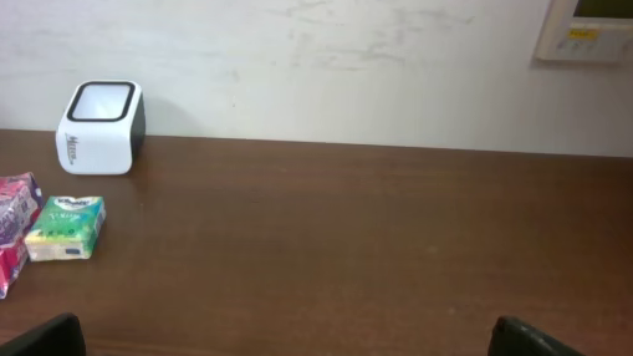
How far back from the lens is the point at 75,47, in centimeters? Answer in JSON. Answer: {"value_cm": 55.6}
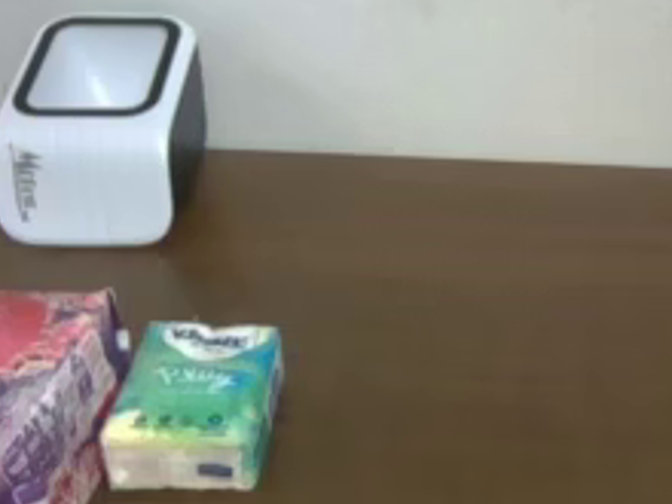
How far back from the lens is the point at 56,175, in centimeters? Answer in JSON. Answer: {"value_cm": 53.4}
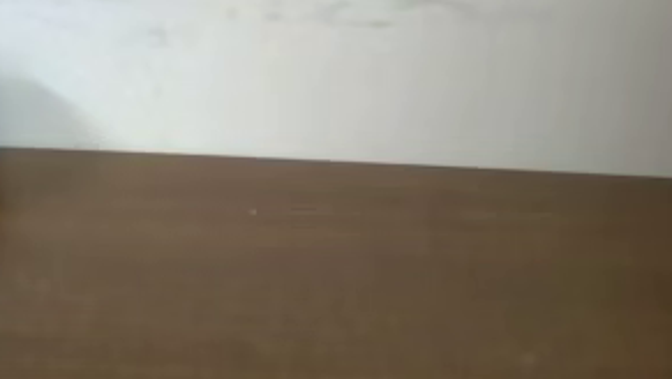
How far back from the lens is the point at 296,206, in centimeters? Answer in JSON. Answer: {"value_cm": 55.9}
